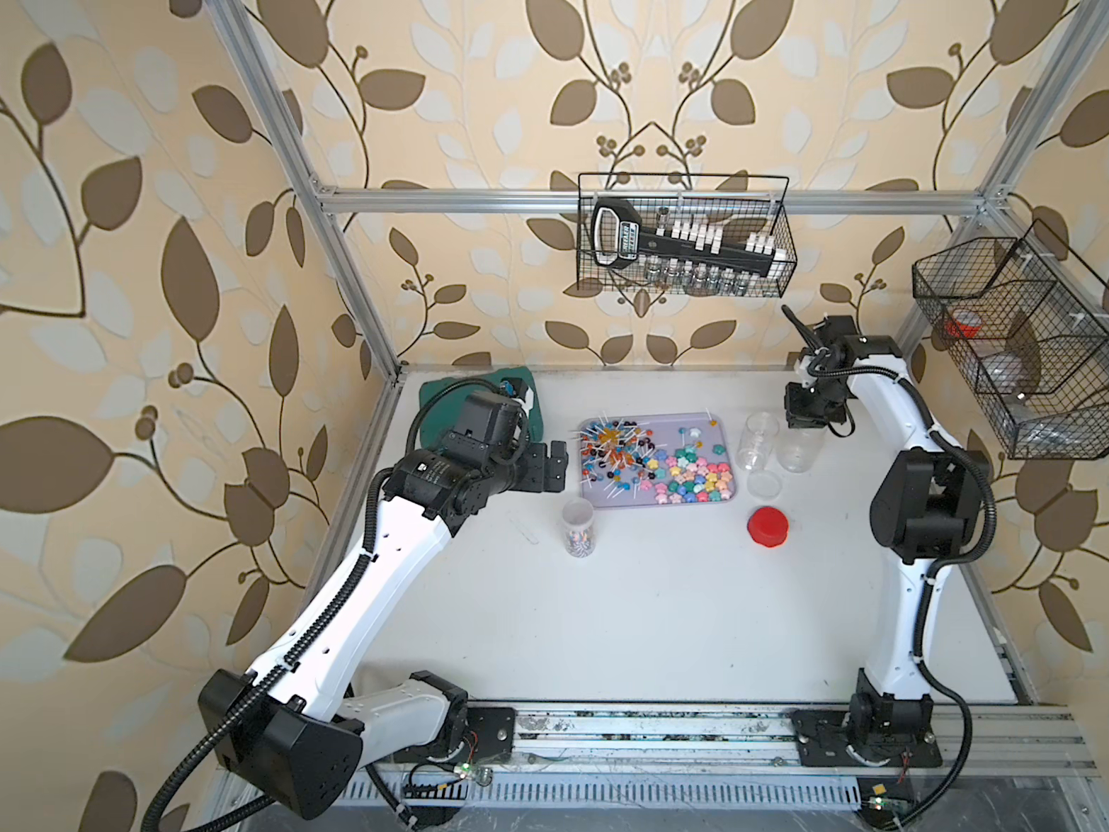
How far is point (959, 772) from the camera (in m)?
0.69
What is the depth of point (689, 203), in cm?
92.0
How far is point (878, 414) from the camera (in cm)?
66.9
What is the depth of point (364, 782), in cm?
71.9
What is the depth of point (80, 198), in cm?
54.2
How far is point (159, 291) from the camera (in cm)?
63.9
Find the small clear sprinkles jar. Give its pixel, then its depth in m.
(578, 515), 0.881 m
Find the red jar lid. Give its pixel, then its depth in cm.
(766, 525), 96.0 cm
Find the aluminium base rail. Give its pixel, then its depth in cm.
(461, 757), 73.0 cm
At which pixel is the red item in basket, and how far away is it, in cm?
(964, 324), 82.2 cm
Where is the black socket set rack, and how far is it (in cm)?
(680, 256), 87.6 cm
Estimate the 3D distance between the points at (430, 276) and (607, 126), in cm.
46.9
